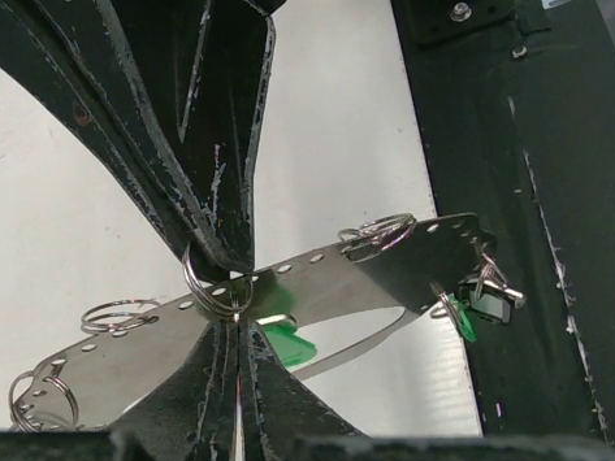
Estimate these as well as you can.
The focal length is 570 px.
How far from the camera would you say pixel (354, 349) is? 376 millimetres.
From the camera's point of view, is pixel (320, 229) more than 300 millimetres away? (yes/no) Yes.
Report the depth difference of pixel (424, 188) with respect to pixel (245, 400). 310 millimetres.
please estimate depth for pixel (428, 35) 439 millimetres.
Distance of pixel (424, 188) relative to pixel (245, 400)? 327 millimetres.
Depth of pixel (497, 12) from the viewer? 427 millimetres.
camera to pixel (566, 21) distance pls 412 millimetres.
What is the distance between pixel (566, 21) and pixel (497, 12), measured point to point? 45 millimetres.
